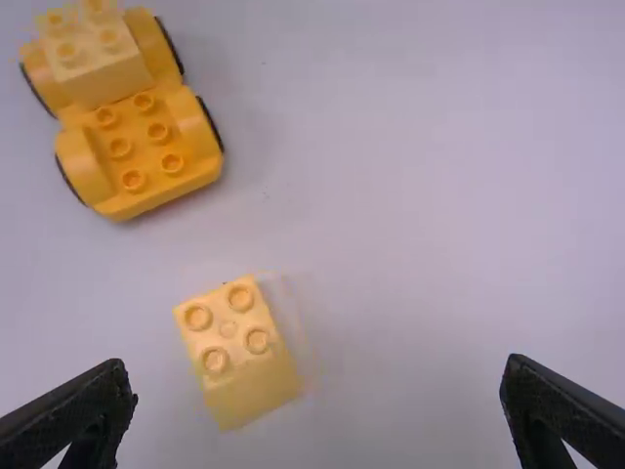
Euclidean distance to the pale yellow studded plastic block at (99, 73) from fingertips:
13.8 cm.
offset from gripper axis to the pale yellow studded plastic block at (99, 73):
Left 8.3 cm, up 6.6 cm.
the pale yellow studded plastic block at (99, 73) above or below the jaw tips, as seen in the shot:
Above.
